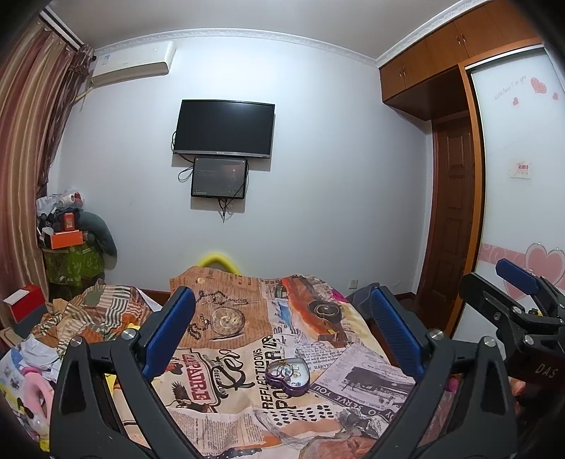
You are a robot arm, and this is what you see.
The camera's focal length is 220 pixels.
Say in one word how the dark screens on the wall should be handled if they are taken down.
Carefully
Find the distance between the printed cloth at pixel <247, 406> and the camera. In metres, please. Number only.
0.30
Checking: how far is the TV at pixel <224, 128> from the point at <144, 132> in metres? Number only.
0.68
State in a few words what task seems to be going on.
Possibly reaching for the heart-shaped object on the bed
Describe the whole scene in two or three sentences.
This is a bedroom with pale walls, a bed covered in a printed spread with lettering and pictures, and two dark screens mounted one above the other on the far wall. An air conditioner hangs near the ceiling at the upper left beside striped curtains, and wooden cabinets and a wardrobe with pink hearts stand on the right. Black gripper arms with blue pads reach in from the bottom and right side of the view.
